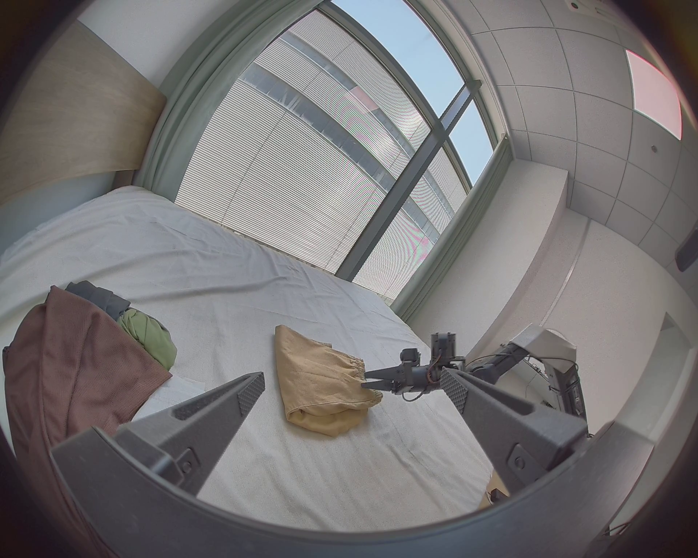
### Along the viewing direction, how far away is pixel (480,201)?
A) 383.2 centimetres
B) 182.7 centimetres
B) 182.7 centimetres

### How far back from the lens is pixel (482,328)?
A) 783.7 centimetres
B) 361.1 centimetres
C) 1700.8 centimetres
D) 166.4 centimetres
D) 166.4 centimetres

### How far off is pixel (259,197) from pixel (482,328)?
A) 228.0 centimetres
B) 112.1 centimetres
A) 228.0 centimetres

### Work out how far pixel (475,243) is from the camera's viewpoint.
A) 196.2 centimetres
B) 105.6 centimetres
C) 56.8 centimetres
A) 196.2 centimetres

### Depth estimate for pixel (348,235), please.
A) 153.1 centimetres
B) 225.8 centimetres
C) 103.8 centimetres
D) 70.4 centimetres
A) 153.1 centimetres

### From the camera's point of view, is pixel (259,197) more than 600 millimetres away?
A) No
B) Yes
B) Yes

